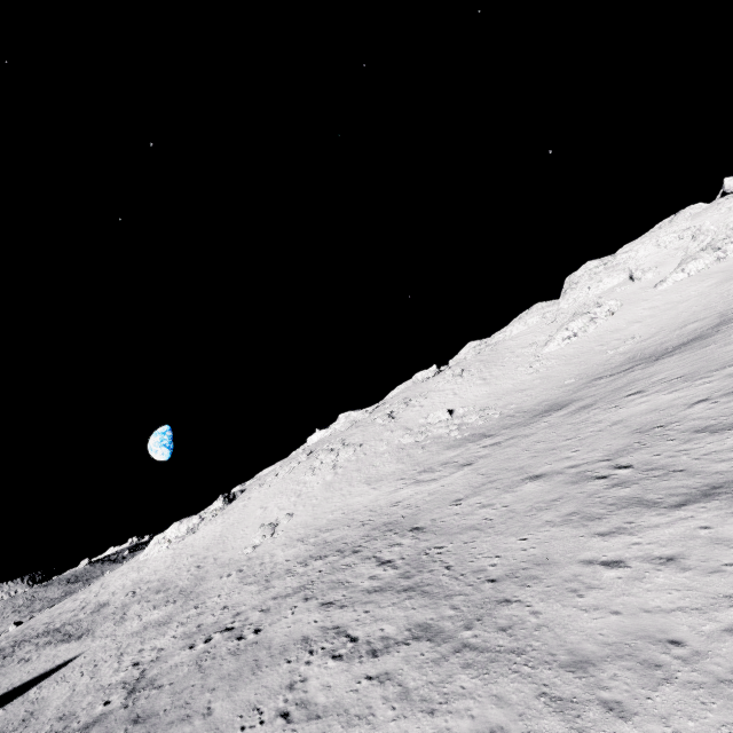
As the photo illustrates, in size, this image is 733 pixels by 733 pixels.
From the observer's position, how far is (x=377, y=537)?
20859 millimetres

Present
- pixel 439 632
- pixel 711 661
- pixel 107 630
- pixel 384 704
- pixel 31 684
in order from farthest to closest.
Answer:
pixel 107 630, pixel 31 684, pixel 439 632, pixel 384 704, pixel 711 661

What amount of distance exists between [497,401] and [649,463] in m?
25.7

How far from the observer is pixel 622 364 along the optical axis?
109ft

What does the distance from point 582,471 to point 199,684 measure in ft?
59.2

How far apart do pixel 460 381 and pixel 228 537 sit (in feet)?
113

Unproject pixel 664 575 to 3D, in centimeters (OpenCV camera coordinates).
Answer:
(762, 534, 936)

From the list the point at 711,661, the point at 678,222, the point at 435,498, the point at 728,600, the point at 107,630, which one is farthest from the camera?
the point at 678,222

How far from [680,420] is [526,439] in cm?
963

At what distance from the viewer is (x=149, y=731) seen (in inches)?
494

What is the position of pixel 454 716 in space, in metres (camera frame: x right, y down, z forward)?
(1.94, 7.76, 8.13)

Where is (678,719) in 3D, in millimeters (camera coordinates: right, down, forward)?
(5389, 6101, 6328)

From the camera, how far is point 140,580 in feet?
131

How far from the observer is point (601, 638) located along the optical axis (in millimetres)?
8445

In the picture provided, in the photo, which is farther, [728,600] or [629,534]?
[629,534]

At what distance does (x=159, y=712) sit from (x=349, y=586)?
801cm

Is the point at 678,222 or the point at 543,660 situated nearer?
the point at 543,660

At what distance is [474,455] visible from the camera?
27797 millimetres

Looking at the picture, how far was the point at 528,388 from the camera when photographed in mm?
39844

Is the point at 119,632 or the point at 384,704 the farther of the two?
the point at 119,632

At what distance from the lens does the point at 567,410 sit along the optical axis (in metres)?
27.3

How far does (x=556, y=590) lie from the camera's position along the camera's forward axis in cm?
1052

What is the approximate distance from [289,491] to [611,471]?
3439 centimetres
